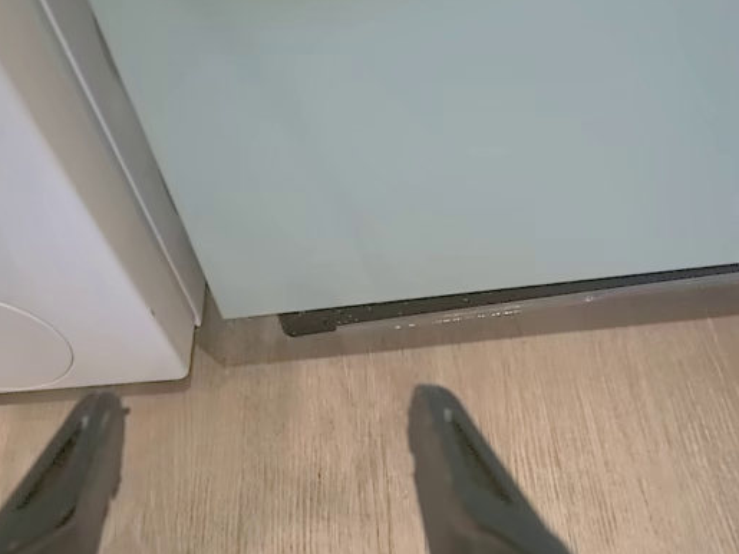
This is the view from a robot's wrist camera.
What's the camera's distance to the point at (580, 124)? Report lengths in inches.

11.1 in

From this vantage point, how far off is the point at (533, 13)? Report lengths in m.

0.239 m

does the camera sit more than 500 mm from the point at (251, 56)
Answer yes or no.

no

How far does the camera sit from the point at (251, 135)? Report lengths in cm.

26.5 cm

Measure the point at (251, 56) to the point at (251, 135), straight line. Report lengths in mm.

36 mm

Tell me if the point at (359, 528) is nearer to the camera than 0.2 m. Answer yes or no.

no

